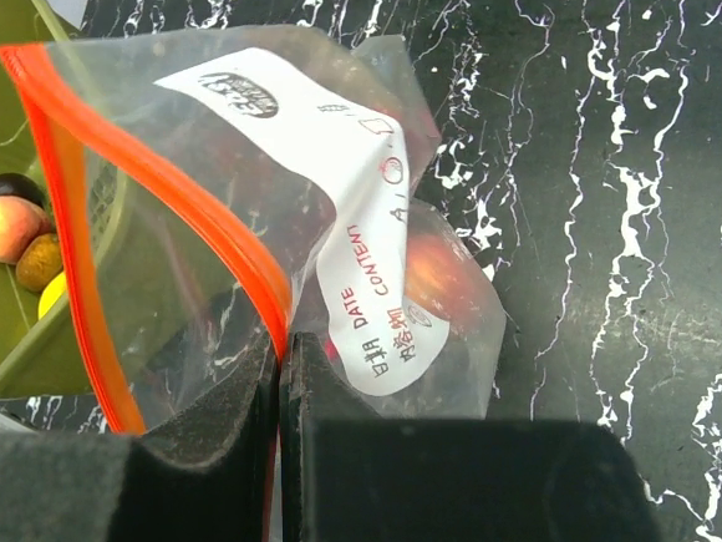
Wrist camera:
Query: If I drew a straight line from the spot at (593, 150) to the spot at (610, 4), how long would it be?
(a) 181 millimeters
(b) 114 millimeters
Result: (b) 114 millimeters
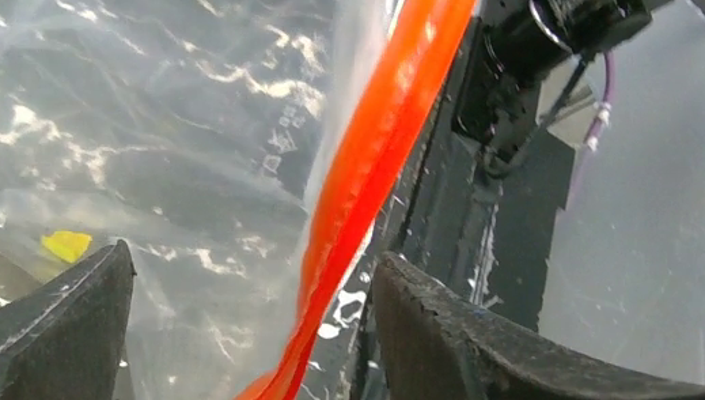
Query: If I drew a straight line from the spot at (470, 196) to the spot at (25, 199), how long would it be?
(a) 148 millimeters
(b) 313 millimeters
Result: (b) 313 millimeters
